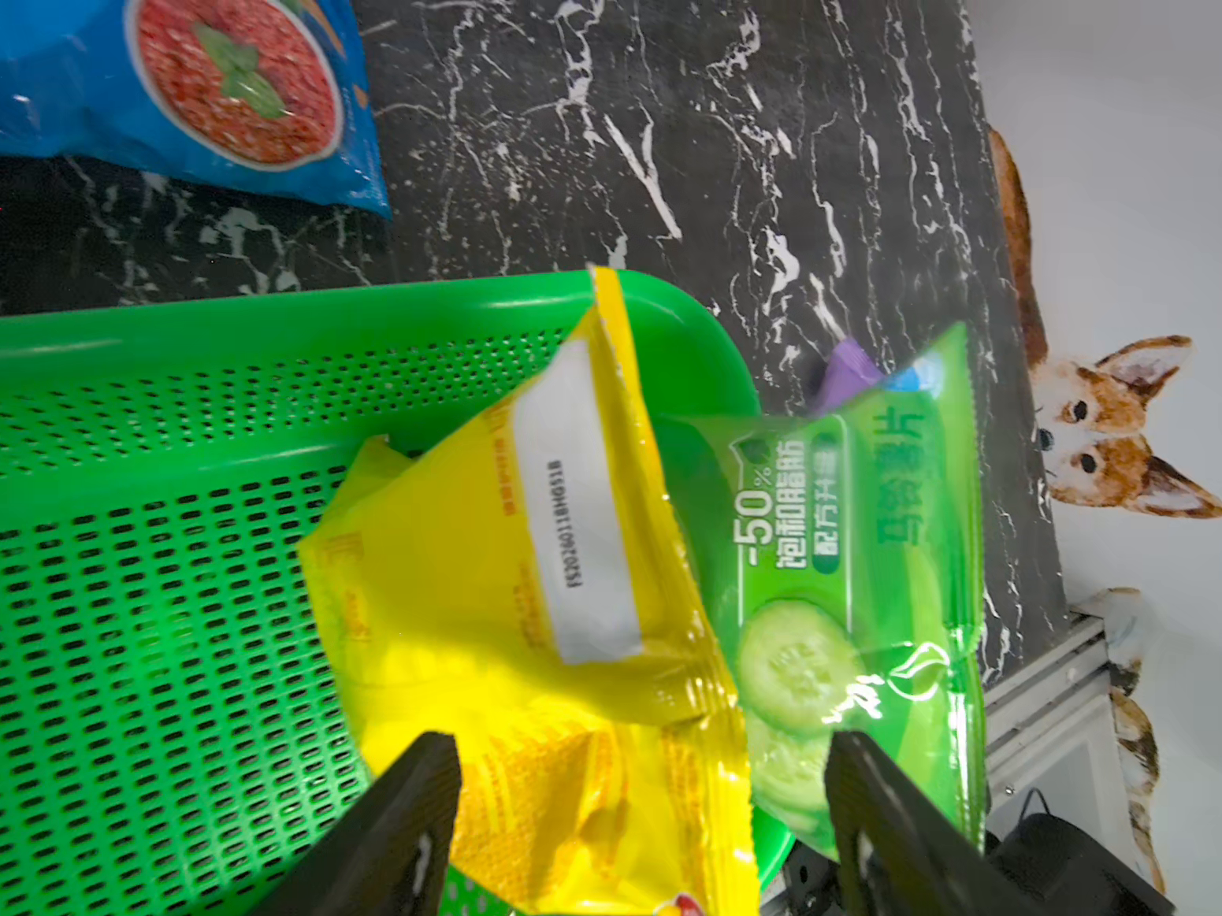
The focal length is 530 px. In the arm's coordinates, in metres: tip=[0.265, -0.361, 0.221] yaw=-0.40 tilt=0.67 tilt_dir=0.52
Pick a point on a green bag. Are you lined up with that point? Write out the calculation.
Green bag: at (830, 513)
Spot straight below the gripper: (598, 706)
Error right in the picture ≈ 0.075 m
Error up in the picture ≈ 0.038 m
Picture right, in the arm's axes = (cos(yaw), sin(yaw)) = (cos(-0.40), sin(-0.40)) = (0.921, -0.389)
Picture up, in the arm's axes = (-sin(yaw), cos(yaw)) = (0.389, 0.921)
Move = error right * picture right + error up * picture up = 0.075 * (0.921, -0.389) + 0.038 * (0.389, 0.921) = (0.084, 0.006) m
Target = tip + move = (0.265, -0.361) + (0.084, 0.006) = (0.349, -0.355) m
Distance to move = sqrt(0.084^2 + 0.006^2) = 0.084 m
Lined up (within 0.02 m)? 0.084 >= 0.02, so no
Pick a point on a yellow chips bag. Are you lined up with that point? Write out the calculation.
Yellow chips bag: at (514, 628)
Spot straight below the gripper: (598, 706)
Error right in the picture ≈ -0.016 m
Error up in the picture ≈ 0.016 m
Picture right, in the arm's axes = (cos(yaw), sin(yaw)) = (cos(-0.40), sin(-0.40)) = (0.921, -0.389)
Picture up, in the arm's axes = (-sin(yaw), cos(yaw)) = (0.389, 0.921)
Move = error right * picture right + error up * picture up = -0.016 * (0.921, -0.389) + 0.016 * (0.389, 0.921) = (-0.009, 0.021) m
Target = tip + move = (0.265, -0.361) + (-0.009, 0.021) = (0.256, -0.340) m
Distance to move = sqrt((-0.009)^2 + 0.021^2) = 0.023 m
Lined up (within 0.02 m)? 0.023 >= 0.02, so no
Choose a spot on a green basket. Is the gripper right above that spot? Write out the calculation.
Green basket: at (136, 762)
Spot straight below the gripper: (598, 706)
Error right in the picture ≈ -0.138 m
Error up in the picture ≈ -0.059 m
Picture right, in the arm's axes = (cos(yaw), sin(yaw)) = (cos(-0.40), sin(-0.40)) = (0.921, -0.389)
Picture up, in the arm's axes = (-sin(yaw), cos(yaw)) = (0.389, 0.921)
Move = error right * picture right + error up * picture up = -0.138 * (0.921, -0.389) + (-0.059) * (0.389, 0.921) = (-0.150, -0.001) m
Target = tip + move = (0.265, -0.361) + (-0.150, -0.001) = (0.115, -0.362) m
Distance to move = sqrt((-0.150)^2 + (-0.001)^2) = 0.150 m
Lined up (within 0.02 m)? 0.150 >= 0.02, so no
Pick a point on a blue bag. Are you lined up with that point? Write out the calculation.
Blue bag: at (194, 90)
Spot straight below the gripper: (598, 706)
Error right in the picture ≈ -0.112 m
Error up in the picture ≈ 0.188 m
Picture right, in the arm's axes = (cos(yaw), sin(yaw)) = (cos(-0.40), sin(-0.40)) = (0.921, -0.389)
Picture up, in the arm's axes = (-sin(yaw), cos(yaw)) = (0.389, 0.921)
Move = error right * picture right + error up * picture up = -0.112 * (0.921, -0.389) + 0.188 * (0.389, 0.921) = (-0.030, 0.217) m
Target = tip + move = (0.265, -0.361) + (-0.030, 0.217) = (0.235, -0.144) m
Distance to move = sqrt((-0.030)^2 + 0.217^2) = 0.219 m
Lined up (within 0.02 m)? 0.219 >= 0.02, so no
